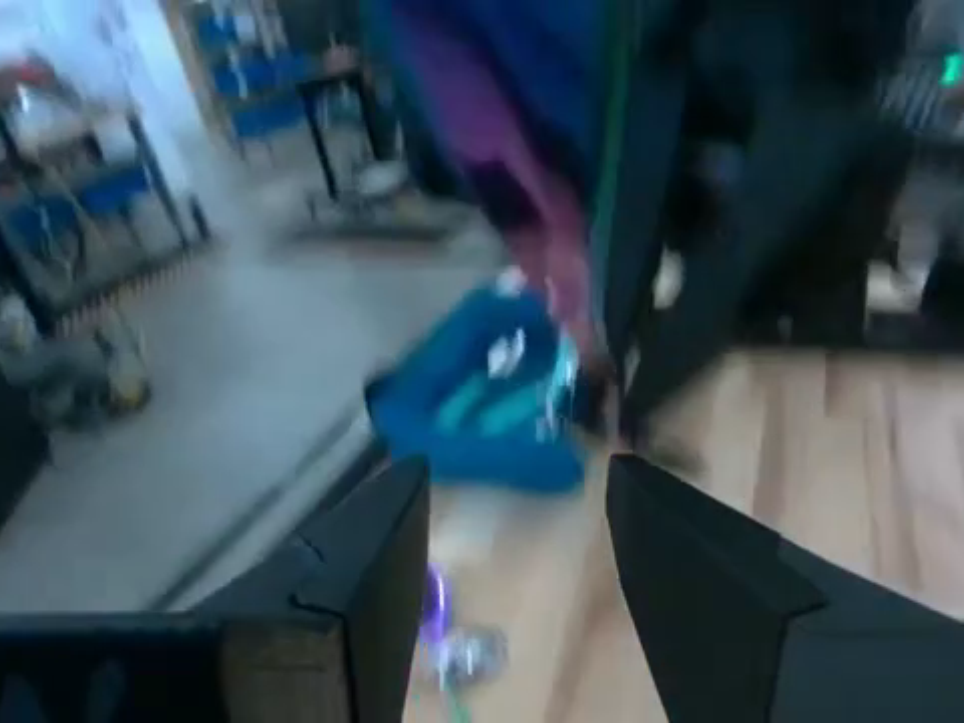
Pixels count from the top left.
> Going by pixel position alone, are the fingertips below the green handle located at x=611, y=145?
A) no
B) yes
B) yes
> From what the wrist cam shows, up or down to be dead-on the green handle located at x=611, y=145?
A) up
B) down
A) up
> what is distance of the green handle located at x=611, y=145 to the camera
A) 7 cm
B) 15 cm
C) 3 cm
B) 15 cm
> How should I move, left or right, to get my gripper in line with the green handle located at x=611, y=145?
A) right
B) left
A) right
